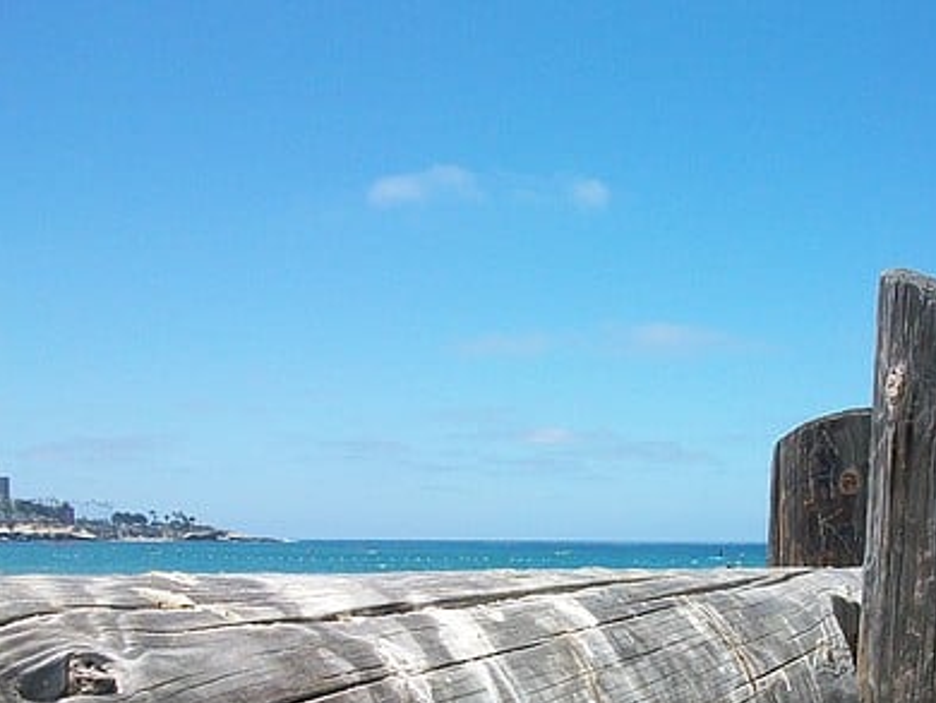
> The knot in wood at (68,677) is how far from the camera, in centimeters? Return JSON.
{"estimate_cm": 83.6}
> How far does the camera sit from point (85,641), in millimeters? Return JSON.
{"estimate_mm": 859}
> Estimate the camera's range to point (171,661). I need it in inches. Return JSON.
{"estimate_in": 34.7}
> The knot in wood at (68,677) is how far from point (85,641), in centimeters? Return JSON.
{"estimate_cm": 2.7}
